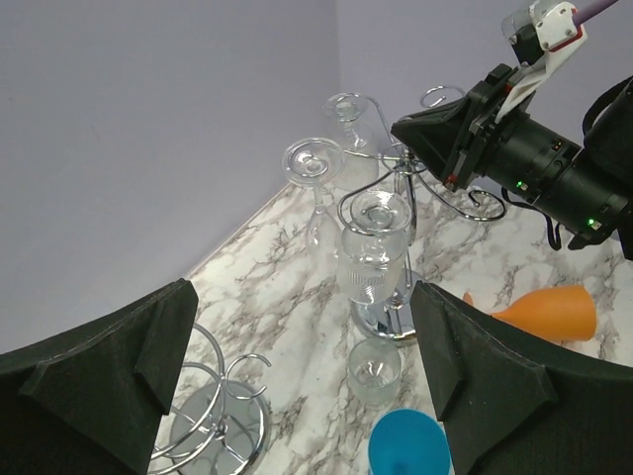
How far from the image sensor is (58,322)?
593 millimetres

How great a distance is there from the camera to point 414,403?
1.864 ft

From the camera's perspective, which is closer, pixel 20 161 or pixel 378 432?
pixel 378 432

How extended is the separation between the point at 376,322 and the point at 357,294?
0.252 m

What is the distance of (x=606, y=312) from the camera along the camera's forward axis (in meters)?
0.625

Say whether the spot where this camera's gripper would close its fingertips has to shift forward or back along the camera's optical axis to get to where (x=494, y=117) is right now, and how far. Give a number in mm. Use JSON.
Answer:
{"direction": "forward", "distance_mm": 148}

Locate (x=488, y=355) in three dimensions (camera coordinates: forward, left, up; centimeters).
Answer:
(8.3, -3.6, -2.5)

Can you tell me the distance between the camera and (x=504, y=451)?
0.076m

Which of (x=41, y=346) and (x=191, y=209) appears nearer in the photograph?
(x=41, y=346)

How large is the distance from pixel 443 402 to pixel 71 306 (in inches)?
25.48

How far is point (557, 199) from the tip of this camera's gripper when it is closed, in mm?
250

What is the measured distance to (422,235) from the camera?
30.18 inches

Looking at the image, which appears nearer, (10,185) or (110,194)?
(10,185)

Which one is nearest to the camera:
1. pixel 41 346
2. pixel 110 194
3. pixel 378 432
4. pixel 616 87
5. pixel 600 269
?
pixel 41 346

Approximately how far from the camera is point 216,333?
2.217 ft

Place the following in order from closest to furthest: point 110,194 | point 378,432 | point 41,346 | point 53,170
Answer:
1. point 41,346
2. point 378,432
3. point 53,170
4. point 110,194

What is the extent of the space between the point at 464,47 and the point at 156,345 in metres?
0.755

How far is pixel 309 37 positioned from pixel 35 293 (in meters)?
0.653

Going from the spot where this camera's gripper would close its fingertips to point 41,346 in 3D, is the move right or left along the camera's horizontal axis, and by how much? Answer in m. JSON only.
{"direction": "left", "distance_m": 0.054}

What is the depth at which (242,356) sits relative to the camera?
0.626 meters

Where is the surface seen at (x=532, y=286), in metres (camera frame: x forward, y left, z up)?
(0.669, -0.370, -0.077)

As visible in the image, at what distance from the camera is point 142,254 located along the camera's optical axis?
0.668m

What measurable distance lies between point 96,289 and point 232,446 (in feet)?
1.083

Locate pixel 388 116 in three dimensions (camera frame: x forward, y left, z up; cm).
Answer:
(89.6, -15.8, 29.2)

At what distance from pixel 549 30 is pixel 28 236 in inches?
23.76

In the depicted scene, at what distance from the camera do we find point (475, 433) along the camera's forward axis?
9.1 centimetres

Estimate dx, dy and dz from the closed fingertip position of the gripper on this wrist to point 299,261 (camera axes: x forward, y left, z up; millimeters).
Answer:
(607, 33, -19)
